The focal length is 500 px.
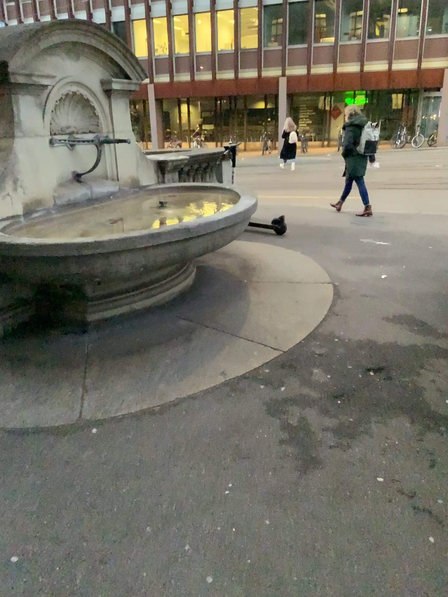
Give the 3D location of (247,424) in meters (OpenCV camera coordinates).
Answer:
(0.12, 0.67, 2.51)

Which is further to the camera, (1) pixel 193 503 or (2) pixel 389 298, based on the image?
(2) pixel 389 298

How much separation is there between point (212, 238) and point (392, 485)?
2300 millimetres

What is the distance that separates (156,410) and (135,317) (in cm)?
136

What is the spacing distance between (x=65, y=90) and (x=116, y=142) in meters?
0.84

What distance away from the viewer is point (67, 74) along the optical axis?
4004 millimetres

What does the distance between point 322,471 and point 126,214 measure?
2.93 metres

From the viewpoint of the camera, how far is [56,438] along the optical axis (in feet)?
7.96

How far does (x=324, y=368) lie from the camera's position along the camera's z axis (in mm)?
3074

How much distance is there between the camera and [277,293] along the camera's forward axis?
14.2ft

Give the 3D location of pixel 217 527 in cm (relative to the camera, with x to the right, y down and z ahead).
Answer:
(-2, 89, 187)

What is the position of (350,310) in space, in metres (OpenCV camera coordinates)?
(1.02, 0.15, 3.99)

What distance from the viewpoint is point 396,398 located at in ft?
8.87

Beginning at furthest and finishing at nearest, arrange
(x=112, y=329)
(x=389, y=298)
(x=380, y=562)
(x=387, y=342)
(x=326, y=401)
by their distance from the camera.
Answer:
(x=389, y=298)
(x=112, y=329)
(x=387, y=342)
(x=326, y=401)
(x=380, y=562)

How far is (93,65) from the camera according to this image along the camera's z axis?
4.28m

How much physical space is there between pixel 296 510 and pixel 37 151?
10.5ft

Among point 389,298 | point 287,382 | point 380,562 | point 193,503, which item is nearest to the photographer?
point 380,562

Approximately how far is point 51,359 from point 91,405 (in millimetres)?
696

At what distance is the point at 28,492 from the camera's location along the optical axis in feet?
6.82

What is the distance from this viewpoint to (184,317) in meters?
3.88

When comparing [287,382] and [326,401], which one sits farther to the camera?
[287,382]

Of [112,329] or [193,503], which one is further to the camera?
[112,329]

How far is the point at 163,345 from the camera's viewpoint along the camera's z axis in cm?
341
